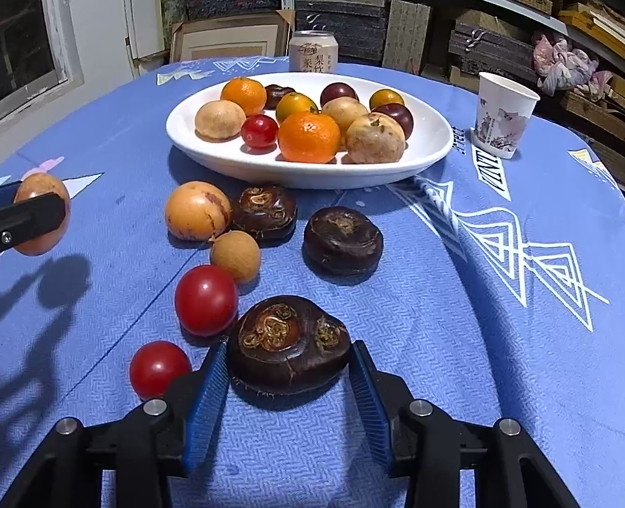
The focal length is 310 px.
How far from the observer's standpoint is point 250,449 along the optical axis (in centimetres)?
10.4

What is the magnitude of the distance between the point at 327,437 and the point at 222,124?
0.246 meters

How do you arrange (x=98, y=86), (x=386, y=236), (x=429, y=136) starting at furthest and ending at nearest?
(x=98, y=86), (x=429, y=136), (x=386, y=236)

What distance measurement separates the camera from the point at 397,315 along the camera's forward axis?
0.498 ft

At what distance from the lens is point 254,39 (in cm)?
111.6

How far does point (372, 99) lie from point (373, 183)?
148 mm

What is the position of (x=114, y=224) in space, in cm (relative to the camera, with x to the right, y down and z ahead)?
(-14.3, -2.4, 19.4)

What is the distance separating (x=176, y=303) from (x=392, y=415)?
0.101m

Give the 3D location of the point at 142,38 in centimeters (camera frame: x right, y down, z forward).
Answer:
(-80.3, -108.4, 109.9)

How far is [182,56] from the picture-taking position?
1235 millimetres

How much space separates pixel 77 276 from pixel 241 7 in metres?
1.575

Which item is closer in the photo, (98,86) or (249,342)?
(249,342)

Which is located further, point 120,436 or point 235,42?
point 235,42

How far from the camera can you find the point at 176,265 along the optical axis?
168 millimetres

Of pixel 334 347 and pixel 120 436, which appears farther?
pixel 334 347

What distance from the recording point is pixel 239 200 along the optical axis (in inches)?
7.02

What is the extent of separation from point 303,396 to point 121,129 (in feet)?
1.257

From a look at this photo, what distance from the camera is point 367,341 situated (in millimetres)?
141

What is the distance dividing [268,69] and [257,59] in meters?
0.080

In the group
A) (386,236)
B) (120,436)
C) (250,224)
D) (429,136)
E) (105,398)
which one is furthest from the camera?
(429,136)

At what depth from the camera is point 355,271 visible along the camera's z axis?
6.26 inches

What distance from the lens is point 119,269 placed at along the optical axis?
0.164 metres

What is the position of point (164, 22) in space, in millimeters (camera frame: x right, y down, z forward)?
(-728, -1219, 1150)
